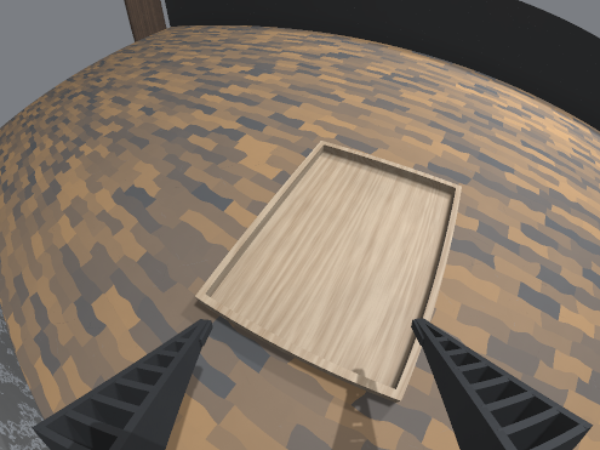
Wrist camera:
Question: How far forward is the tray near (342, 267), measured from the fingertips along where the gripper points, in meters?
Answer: Around 0.084 m to go.

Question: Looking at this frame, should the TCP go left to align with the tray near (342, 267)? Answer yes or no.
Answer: No

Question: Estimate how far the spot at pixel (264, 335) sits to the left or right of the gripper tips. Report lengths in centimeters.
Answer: 2.8 cm to the left or so.

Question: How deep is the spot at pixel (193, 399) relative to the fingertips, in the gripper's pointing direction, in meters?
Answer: 0.009 m forward.

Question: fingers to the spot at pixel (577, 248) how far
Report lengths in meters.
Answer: About 0.277 m.

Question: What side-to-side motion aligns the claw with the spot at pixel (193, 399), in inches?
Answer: Approximately 2.9 in to the left.

